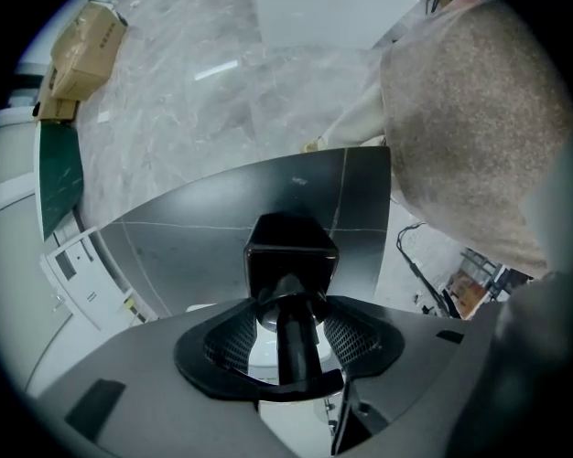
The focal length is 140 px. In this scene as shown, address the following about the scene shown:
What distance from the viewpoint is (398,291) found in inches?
45.49

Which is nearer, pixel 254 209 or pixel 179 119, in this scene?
pixel 254 209

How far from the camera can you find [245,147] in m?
0.748

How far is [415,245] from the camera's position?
1041 mm

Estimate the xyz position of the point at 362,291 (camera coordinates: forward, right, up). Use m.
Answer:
(0.198, 0.125, -0.102)

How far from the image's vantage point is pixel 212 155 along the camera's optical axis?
29.57 inches

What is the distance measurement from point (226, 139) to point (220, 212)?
836 mm

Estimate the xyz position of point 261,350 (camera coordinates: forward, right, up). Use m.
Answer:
(0.324, -0.075, -0.357)

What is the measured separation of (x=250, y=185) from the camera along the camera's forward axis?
13.2cm

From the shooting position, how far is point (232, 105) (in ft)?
2.101

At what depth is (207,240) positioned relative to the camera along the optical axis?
15.2 cm

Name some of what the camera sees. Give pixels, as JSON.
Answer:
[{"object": "box", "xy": [82, 52]}]

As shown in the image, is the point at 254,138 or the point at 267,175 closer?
the point at 267,175

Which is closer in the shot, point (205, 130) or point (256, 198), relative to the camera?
point (256, 198)

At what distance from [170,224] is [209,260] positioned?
0.219 feet

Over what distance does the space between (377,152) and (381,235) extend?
10.4 cm

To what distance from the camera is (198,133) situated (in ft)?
2.249

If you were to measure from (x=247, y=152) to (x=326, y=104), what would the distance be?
1.854 feet
